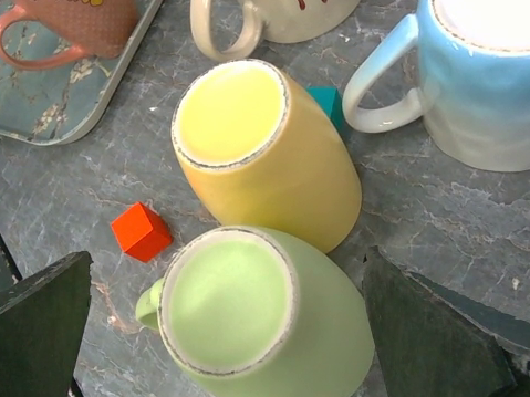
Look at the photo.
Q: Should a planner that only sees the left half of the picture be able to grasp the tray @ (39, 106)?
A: yes
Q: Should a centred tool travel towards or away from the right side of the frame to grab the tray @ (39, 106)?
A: away from
